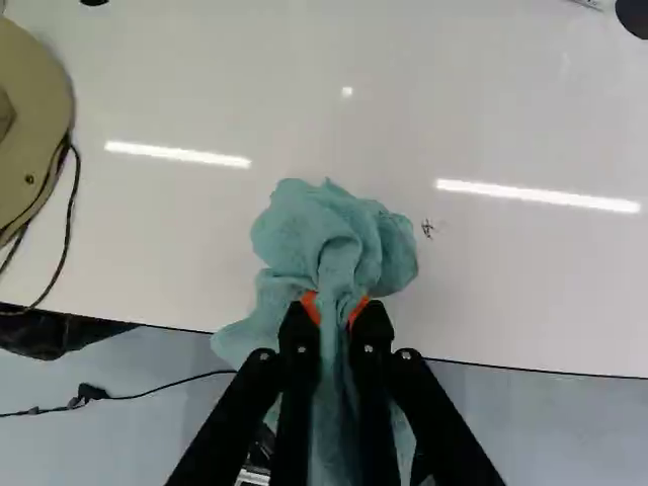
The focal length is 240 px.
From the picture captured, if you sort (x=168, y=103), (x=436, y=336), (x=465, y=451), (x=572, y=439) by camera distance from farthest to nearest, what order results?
(x=572, y=439), (x=168, y=103), (x=436, y=336), (x=465, y=451)

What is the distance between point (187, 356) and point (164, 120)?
1.03 m

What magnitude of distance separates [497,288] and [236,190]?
0.34m

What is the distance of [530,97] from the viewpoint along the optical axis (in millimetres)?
306

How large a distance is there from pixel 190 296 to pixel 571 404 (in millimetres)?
1486

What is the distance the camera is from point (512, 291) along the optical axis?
10.96 inches

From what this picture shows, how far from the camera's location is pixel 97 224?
303mm

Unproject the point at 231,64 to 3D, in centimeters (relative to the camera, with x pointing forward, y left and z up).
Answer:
(32.3, 13.9, 25.5)

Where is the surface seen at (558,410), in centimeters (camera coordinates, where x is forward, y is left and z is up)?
(98.1, -94.3, -66.5)

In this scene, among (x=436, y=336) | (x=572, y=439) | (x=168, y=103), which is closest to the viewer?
(x=436, y=336)

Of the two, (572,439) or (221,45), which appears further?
(572,439)

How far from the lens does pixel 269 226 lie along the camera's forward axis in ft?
0.51

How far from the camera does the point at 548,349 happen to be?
27.0 centimetres

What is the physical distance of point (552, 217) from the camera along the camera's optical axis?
0.29 meters

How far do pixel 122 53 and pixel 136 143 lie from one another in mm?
148

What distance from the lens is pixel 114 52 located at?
1.087 ft

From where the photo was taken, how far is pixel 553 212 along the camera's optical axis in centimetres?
28.7

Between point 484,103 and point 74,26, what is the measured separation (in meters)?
0.61

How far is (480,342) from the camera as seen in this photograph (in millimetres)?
273

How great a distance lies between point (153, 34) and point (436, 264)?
50.3 cm

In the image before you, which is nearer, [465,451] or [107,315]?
[465,451]

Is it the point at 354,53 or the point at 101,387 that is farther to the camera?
the point at 101,387

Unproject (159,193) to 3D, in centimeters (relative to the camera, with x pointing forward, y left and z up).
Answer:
(30.5, 22.2, 7.5)
